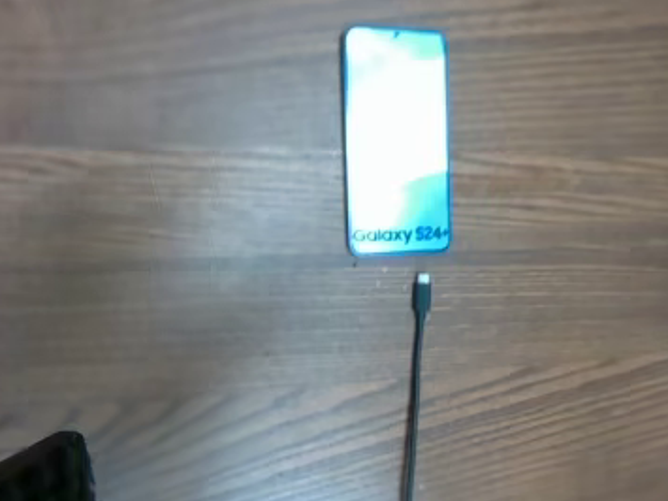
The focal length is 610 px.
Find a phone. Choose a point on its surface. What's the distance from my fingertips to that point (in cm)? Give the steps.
Where the fingertips would meet: pixel (385, 467), depth ≈ 9.5 cm
Phone: pixel (396, 59), depth ≈ 42.5 cm
Forward = object depth − fingertip depth = 42.5 − 9.5 = 33.0 cm
Right of the fingertips ≈ 0.4 cm
Down from the fingertips ≈ -16.6 cm
Distance = √(forward² + right² + down²) = √(33.0² + 0.4² + (-16.6)²) = 36.9 cm
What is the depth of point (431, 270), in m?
0.446
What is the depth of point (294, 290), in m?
0.416
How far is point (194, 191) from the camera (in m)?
0.394
